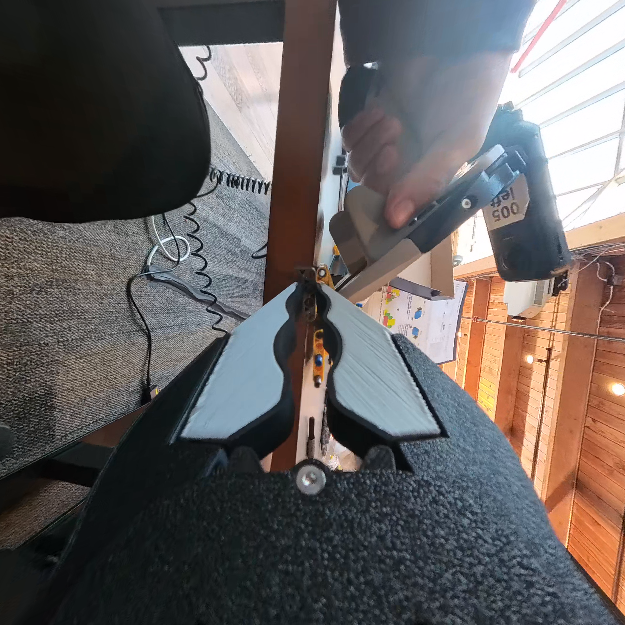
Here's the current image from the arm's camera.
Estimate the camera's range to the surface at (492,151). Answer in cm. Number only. 16.4
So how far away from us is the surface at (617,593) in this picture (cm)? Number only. 251.7
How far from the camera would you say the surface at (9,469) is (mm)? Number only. 575
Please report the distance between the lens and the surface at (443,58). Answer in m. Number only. 0.152
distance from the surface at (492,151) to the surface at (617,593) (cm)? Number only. 461.8
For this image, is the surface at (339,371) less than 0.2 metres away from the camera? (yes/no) Yes.
